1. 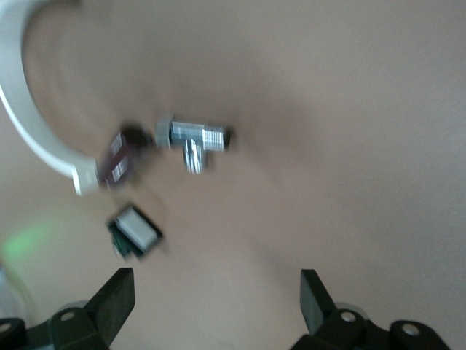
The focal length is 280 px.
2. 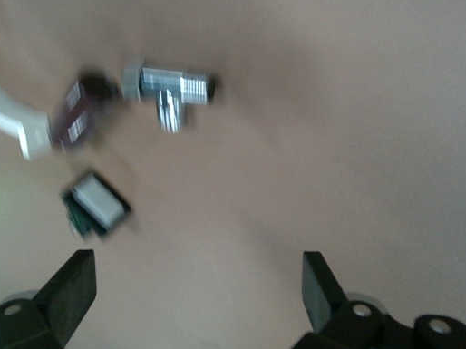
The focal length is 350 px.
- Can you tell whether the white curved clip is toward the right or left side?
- Left.
